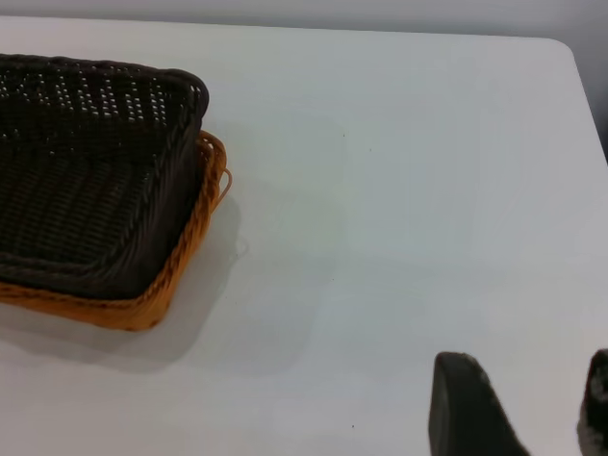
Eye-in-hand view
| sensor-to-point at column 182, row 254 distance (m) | 0.476 |
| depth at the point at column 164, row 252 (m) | 0.478 |
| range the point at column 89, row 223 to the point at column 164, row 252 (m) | 0.120 |
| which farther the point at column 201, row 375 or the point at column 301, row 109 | point at column 301, row 109 |
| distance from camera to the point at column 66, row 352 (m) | 0.507 |
